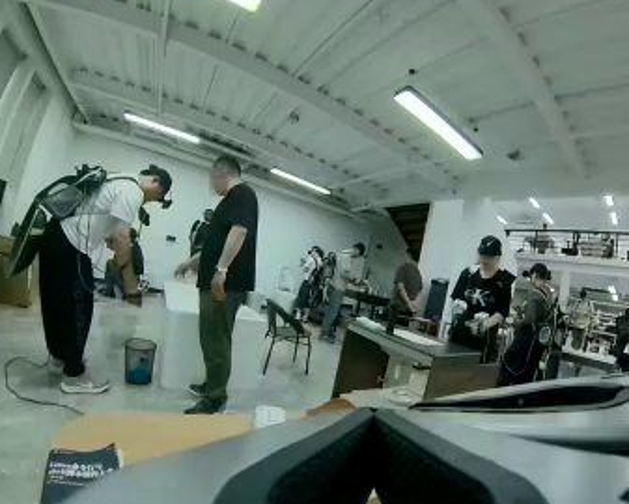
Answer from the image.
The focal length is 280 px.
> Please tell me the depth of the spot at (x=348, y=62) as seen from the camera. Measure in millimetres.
about 2206 mm
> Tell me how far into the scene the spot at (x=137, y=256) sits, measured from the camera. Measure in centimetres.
about 373.0 cm
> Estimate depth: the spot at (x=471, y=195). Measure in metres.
about 3.447 m
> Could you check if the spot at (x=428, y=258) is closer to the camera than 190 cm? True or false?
false
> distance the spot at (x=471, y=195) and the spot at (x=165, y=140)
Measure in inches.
about 183.8 in
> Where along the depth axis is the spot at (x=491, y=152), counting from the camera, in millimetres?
about 2755 mm
